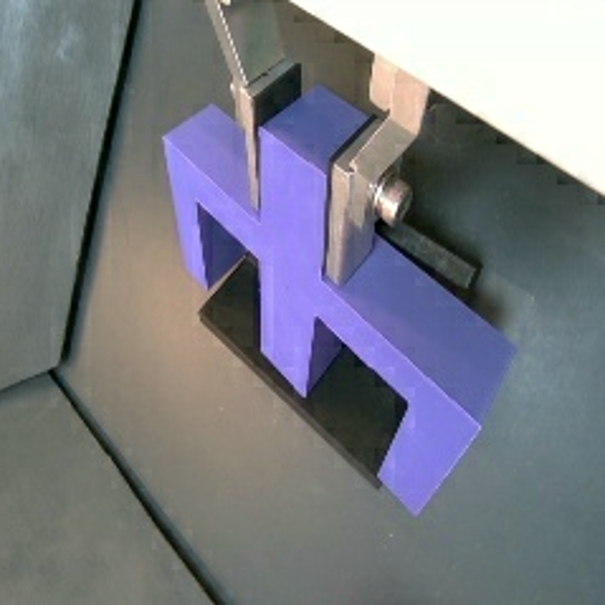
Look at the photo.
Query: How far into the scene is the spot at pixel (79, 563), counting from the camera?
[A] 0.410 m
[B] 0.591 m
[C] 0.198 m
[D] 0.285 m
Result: D
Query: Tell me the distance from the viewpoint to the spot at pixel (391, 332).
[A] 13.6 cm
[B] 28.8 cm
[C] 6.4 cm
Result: A
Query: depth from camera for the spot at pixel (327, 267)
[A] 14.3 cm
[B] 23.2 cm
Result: A
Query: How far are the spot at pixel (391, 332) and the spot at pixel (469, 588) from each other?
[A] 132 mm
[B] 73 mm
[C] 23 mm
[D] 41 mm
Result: A
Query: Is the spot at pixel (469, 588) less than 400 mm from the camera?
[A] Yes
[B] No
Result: A
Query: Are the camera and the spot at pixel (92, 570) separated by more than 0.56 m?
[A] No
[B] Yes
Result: A
